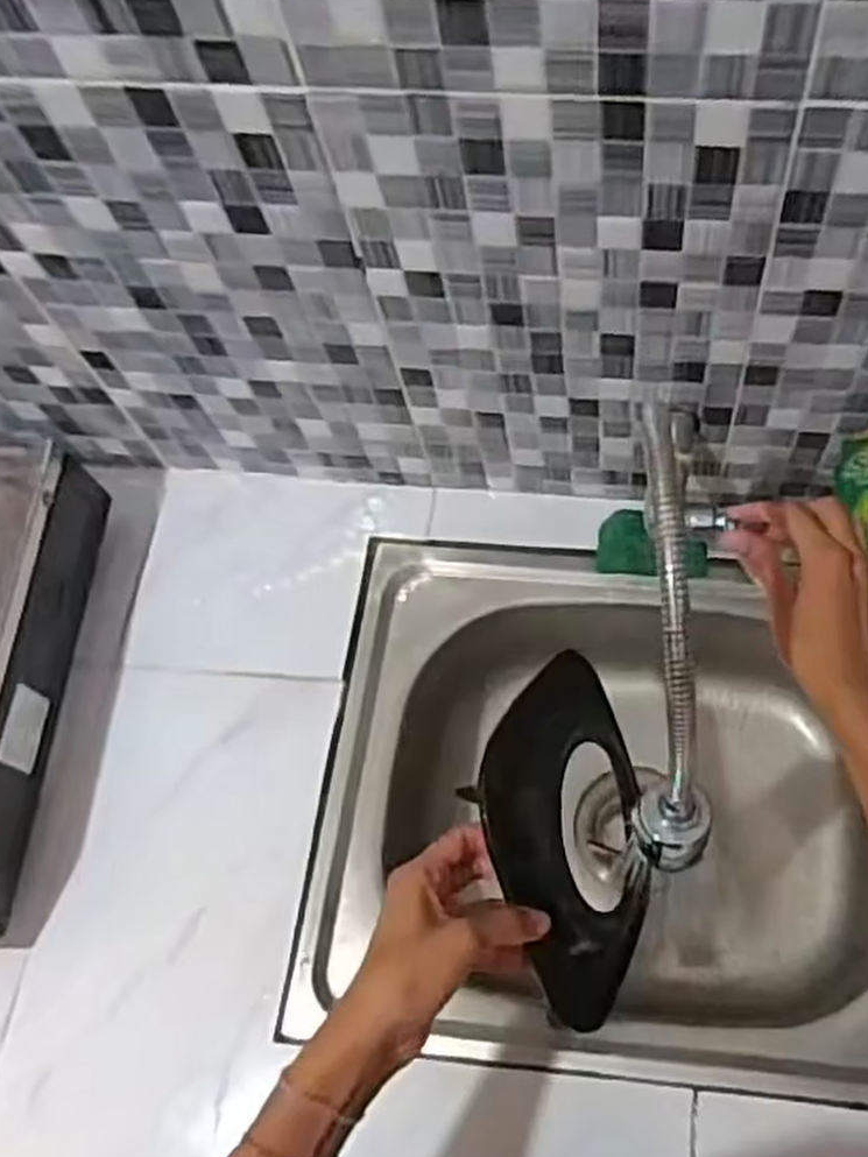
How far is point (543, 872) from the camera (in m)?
0.609
